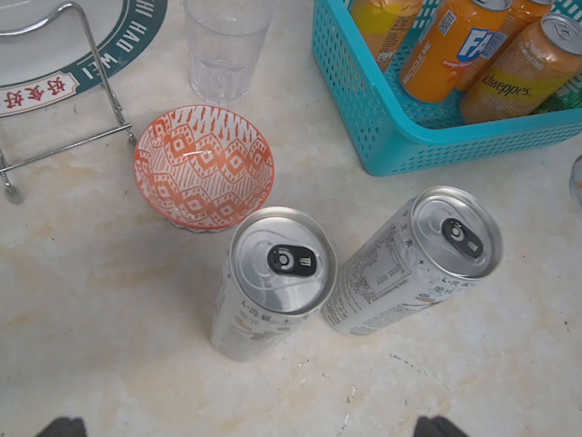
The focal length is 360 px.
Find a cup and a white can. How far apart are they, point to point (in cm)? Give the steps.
Cup: at (222, 43), depth ≈ 31.6 cm
White can: at (434, 251), depth ≈ 18.8 cm
Gap in the image plane ≈ 20.2 cm
Depth gap = 31.6 - 18.8 = 12.8 cm
Straight-line distance = sqrt(gap in the image plane^2 + depth gap^2) = sqrt(20.2^2 + 12.8^2) = 23.9 cm
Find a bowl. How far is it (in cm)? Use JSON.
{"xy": [204, 158], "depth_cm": 33.9}
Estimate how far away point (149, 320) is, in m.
0.286
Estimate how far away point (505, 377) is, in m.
0.313
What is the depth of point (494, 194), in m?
0.399
